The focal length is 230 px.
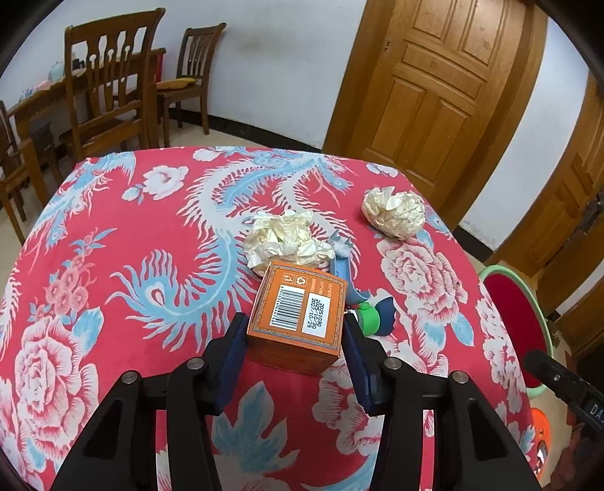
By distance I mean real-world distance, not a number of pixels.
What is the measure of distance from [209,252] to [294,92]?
144.4 cm

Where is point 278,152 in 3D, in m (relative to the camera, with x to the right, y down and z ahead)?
(-0.028, -0.159, 0.324)

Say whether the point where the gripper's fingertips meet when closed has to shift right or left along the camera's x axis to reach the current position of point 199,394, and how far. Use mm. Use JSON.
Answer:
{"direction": "left", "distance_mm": 33}

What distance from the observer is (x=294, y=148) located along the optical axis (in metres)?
1.456

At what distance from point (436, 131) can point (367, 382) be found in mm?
1564

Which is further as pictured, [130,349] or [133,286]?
[133,286]

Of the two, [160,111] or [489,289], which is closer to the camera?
[489,289]

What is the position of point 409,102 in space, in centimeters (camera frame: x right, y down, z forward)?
(68.9, -95.1, 107.2)

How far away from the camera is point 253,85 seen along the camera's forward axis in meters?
1.248

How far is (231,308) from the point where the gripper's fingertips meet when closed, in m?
0.052

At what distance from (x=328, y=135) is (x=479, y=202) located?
100.8 cm

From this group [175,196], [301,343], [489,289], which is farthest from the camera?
[489,289]

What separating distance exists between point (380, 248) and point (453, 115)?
4.641 feet

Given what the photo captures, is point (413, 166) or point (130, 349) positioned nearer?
point (130, 349)

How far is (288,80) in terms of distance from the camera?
114.5cm

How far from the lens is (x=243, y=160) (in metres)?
0.288

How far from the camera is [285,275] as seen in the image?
12.1cm

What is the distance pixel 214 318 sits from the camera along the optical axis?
148 millimetres

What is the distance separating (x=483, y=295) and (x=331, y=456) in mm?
255

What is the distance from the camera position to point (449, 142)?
3.592ft

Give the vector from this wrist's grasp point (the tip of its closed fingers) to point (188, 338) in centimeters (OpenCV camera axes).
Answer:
(-7.0, 1.8, 0.4)

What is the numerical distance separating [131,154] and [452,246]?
48.3cm

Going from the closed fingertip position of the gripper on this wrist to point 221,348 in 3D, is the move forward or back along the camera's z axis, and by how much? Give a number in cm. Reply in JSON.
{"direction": "back", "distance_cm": 4.3}

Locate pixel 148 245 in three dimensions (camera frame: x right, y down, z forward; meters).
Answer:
(-0.128, -0.011, 0.172)

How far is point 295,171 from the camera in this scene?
0.964 feet

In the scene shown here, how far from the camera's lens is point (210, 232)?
0.196m

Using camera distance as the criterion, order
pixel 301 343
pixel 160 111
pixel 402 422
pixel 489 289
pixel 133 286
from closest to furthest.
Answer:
pixel 402 422
pixel 301 343
pixel 133 286
pixel 489 289
pixel 160 111
